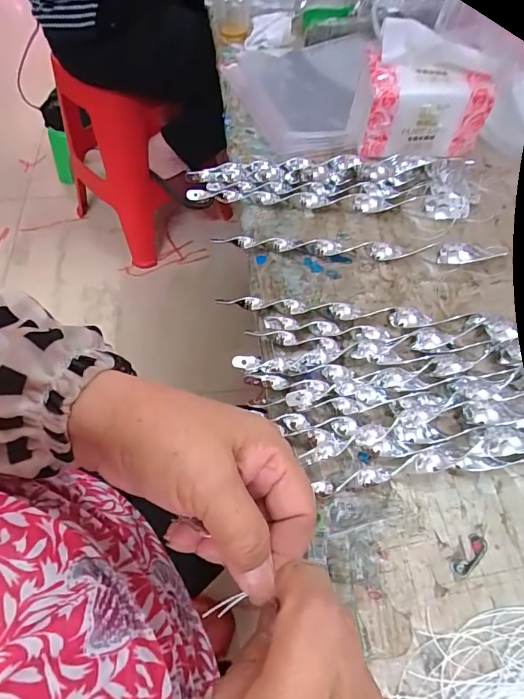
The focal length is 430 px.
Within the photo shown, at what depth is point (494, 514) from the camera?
11.70 inches

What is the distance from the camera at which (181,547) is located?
0.20 m

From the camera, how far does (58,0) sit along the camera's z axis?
3.092 feet

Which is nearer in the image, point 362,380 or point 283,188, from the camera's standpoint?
point 362,380

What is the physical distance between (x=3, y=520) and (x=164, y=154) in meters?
1.13

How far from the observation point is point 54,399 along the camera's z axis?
0.642 feet

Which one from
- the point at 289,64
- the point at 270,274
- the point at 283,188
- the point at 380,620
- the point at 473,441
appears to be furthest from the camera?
the point at 289,64

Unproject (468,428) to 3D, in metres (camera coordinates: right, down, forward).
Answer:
(0.148, 0.057, 0.310)

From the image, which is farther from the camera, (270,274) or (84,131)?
(84,131)

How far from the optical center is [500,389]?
13.00 inches

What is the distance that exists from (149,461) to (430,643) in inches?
8.04

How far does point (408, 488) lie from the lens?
0.30m

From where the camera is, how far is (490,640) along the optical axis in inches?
9.97

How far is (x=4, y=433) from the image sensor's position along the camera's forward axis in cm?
20.4

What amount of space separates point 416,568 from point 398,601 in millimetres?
23

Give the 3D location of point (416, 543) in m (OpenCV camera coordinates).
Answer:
(0.101, 0.127, 0.283)

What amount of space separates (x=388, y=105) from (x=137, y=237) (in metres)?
1.21

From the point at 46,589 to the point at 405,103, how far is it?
1.827ft

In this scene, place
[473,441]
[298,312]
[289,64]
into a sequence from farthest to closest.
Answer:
[289,64] → [298,312] → [473,441]

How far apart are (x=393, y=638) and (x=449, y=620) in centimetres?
3.6

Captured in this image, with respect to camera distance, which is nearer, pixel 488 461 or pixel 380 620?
pixel 380 620

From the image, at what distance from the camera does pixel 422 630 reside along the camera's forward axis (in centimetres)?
25.4

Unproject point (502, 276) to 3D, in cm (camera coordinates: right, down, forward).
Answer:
(23.9, -7.3, 43.2)
